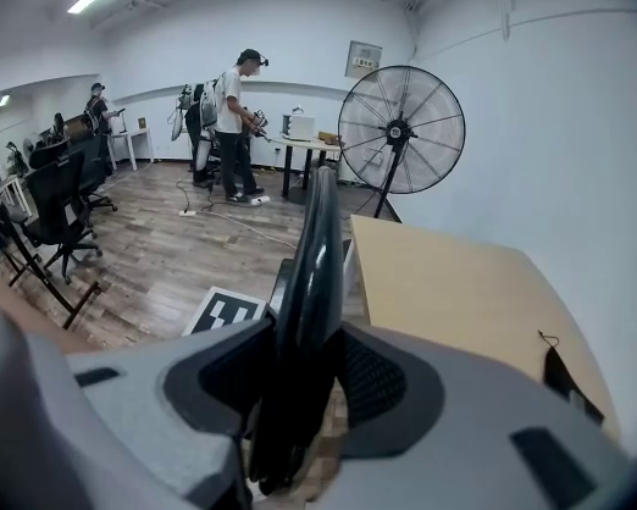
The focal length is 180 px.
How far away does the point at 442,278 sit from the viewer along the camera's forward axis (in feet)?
1.545

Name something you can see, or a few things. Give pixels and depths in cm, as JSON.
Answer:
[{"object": "floor fan", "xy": [402, 136], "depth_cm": 91.6}]

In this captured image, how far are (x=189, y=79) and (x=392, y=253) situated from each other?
3855mm

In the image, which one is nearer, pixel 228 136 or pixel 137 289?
pixel 137 289

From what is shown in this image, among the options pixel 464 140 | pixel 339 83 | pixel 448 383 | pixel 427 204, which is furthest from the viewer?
pixel 339 83

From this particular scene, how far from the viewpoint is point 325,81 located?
205.6 cm

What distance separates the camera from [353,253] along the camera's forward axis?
0.668m

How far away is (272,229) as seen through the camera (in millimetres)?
1773

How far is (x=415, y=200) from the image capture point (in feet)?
6.377

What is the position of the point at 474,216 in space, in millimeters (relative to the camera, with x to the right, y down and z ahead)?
(1167, -257, 1146)

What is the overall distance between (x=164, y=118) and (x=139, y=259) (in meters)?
3.134

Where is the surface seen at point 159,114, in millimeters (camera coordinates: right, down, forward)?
(-2985, -2610, 2132)

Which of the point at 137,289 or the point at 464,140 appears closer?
the point at 464,140

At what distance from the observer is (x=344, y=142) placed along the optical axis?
3.683 feet

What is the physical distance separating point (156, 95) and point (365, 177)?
4070 mm

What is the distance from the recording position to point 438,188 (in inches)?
61.14

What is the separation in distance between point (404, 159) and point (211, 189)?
2.302m

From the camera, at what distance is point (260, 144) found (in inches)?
107.97
